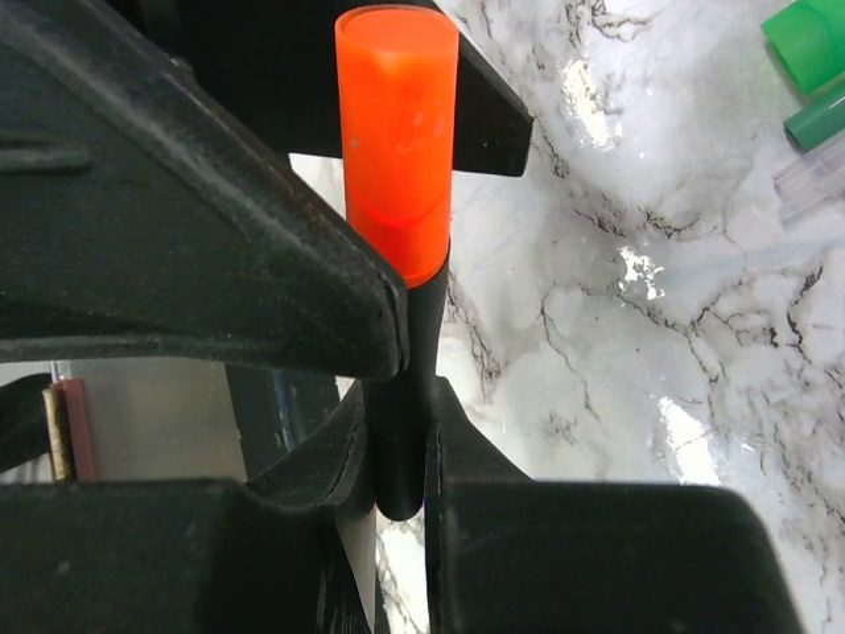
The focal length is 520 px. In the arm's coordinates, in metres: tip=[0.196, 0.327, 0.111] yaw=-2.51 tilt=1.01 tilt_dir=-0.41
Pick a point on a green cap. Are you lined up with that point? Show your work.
Green cap: at (806, 33)
Going straight down, the gripper lands at: (552, 354)
Offset right in the image ~ 0.089 m
Offset up in the image ~ 0.102 m
Image right, in the arm's axes = (cos(yaw), sin(yaw)) = (cos(-2.51), sin(-2.51)) = (-0.807, -0.590)
Image up, in the arm's axes = (-sin(yaw), cos(yaw)) = (0.590, -0.807)
Move = offset right * image right + offset up * image up = 0.089 * (-0.807, -0.590) + 0.102 * (0.590, -0.807) = (-0.012, -0.135) m
Target = tip + move = (0.196, 0.327) + (-0.012, -0.135) = (0.184, 0.192) m
Distance to move = sqrt((-0.012)**2 + (-0.135)**2) = 0.136 m
Lined up (within 0.02 m)? 0.136 >= 0.02, so no
